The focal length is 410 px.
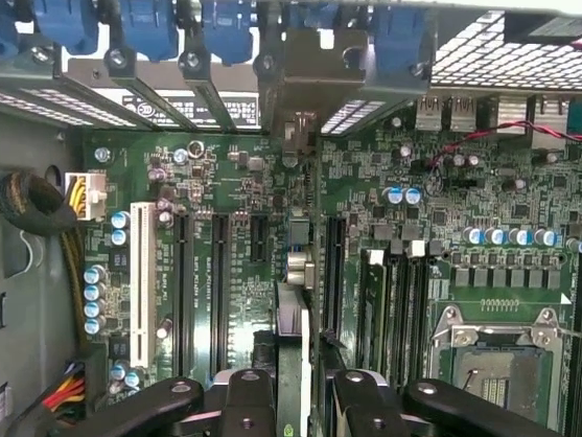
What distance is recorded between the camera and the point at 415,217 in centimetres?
22.7

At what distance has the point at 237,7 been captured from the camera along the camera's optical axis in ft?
0.315

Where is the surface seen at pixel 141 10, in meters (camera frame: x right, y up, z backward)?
(-0.035, 0.048, -0.093)

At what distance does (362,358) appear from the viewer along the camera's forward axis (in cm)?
23.0

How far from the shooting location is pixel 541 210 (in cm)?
23.2

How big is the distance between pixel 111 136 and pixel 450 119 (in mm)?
176

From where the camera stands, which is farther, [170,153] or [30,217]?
[170,153]

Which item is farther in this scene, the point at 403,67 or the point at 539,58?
the point at 539,58

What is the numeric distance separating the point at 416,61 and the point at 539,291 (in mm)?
186

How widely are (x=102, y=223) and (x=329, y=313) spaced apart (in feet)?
0.433

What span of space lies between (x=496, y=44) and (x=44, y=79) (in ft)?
0.450

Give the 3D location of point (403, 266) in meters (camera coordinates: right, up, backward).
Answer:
(0.061, -0.026, -0.224)

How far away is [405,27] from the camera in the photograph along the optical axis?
98 millimetres

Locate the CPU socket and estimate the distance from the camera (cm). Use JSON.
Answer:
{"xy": [496, 352], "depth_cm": 23.4}

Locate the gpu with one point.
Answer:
[291, 326]

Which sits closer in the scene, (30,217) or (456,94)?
(30,217)

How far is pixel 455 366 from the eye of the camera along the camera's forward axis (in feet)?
0.765

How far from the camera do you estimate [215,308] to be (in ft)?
0.736

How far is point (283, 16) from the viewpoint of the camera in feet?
0.345
